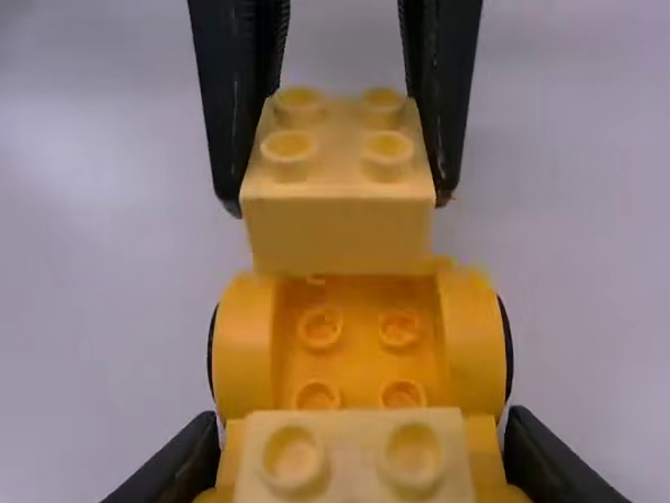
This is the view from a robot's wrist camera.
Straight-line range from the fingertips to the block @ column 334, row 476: 3.7 cm.
